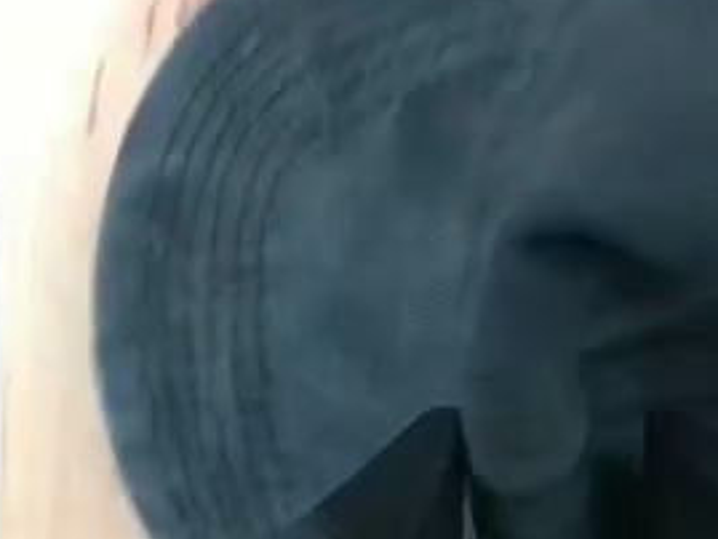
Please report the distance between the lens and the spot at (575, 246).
10.1 centimetres
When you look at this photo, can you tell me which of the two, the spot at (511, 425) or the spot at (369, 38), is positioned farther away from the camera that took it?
the spot at (369, 38)
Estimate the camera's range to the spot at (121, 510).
20.3 centimetres
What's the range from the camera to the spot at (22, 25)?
21.1 centimetres
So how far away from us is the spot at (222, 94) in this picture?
12.2 centimetres
